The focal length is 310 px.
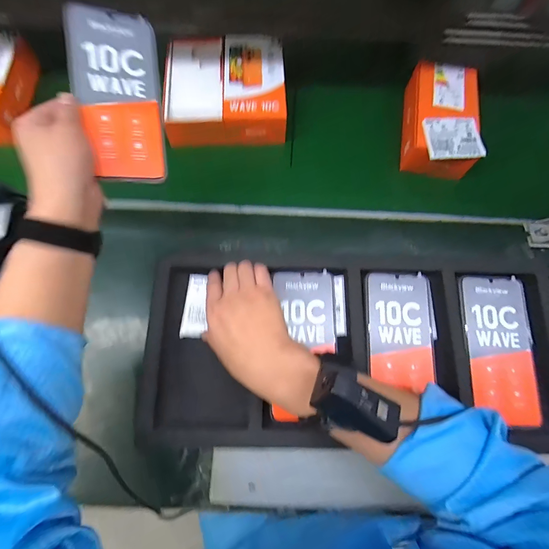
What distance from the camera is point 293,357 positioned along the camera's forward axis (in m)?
0.28

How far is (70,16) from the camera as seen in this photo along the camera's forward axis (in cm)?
29.7

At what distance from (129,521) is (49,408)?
0.37m

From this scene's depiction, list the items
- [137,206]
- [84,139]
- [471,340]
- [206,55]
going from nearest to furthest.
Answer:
[84,139], [471,340], [137,206], [206,55]

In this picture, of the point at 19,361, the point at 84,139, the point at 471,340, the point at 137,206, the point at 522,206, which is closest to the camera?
the point at 19,361

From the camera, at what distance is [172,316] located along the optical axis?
14.55 inches

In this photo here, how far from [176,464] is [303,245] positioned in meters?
0.33

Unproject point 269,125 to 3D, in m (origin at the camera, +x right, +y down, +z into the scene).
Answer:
(-0.008, -0.240, 0.495)

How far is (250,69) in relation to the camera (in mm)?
512

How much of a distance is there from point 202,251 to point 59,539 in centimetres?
32.5

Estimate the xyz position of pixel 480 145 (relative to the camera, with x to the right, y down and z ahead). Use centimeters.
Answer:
(31.2, -19.4, 46.4)

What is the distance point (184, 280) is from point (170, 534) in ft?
1.36

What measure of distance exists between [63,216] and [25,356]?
110mm

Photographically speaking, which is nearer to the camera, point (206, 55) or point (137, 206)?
point (137, 206)

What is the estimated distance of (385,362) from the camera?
14.11 inches

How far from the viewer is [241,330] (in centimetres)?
29.3

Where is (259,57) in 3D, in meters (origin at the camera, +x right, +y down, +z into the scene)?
(-0.026, -0.370, 0.524)

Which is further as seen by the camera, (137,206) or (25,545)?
(137,206)

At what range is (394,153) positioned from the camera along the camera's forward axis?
542 millimetres

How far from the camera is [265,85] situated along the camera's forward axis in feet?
1.65

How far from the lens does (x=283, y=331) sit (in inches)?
11.44

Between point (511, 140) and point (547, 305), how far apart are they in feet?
2.36

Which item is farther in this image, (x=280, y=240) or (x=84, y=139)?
(x=280, y=240)
